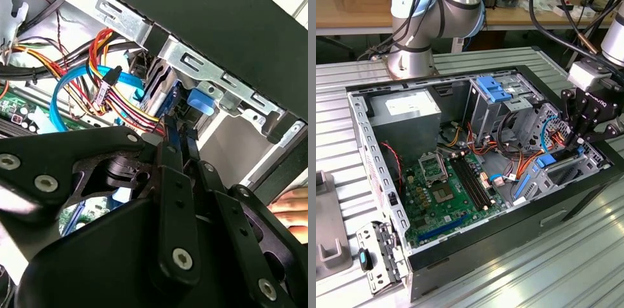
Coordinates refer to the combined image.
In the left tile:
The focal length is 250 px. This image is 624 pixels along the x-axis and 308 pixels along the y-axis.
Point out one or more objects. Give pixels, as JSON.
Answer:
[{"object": "disk", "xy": [160, 80]}]

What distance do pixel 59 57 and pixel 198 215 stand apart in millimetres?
251

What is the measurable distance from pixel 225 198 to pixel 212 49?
0.244 feet

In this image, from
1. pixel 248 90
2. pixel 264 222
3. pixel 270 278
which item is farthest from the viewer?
pixel 248 90

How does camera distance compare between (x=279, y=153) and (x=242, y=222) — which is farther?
(x=279, y=153)

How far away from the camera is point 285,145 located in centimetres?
16.2

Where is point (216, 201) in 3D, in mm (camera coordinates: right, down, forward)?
(24, 18, 96)

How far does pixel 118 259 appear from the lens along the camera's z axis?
6.4cm

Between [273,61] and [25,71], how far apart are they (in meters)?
0.21

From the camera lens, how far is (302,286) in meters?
0.08

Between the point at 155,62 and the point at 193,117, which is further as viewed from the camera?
the point at 155,62

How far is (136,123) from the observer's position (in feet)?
0.54

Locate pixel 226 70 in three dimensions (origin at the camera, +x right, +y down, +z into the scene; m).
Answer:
(0.038, -0.044, 0.132)

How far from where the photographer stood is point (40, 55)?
221 millimetres

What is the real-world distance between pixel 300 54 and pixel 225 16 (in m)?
0.04

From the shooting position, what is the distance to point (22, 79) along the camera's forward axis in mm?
234

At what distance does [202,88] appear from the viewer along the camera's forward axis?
15.0 centimetres

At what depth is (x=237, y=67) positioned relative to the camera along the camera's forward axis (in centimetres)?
13.0
